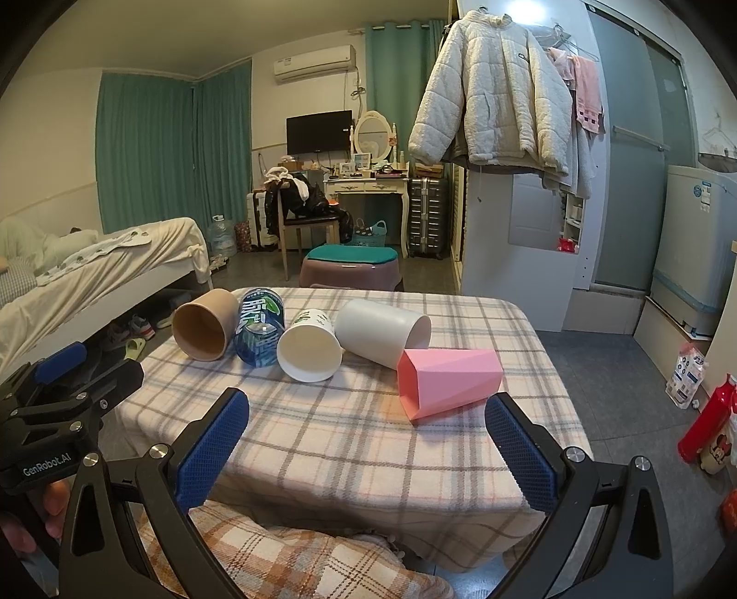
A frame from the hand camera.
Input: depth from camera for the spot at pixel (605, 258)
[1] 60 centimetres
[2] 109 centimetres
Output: 2
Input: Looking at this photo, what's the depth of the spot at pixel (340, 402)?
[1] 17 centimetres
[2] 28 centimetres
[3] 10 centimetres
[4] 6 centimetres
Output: 2
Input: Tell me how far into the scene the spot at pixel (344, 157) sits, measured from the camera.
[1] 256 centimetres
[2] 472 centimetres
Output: 1
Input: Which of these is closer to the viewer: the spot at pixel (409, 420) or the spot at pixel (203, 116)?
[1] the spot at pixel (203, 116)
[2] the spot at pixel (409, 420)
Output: 2
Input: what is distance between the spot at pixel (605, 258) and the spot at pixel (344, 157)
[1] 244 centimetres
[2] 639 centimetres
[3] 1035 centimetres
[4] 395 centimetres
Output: 1
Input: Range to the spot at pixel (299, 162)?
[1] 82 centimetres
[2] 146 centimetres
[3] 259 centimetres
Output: 3
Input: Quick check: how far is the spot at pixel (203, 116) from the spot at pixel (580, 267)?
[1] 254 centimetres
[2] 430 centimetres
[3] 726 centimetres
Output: 2
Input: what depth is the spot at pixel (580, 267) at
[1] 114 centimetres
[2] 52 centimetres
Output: 1
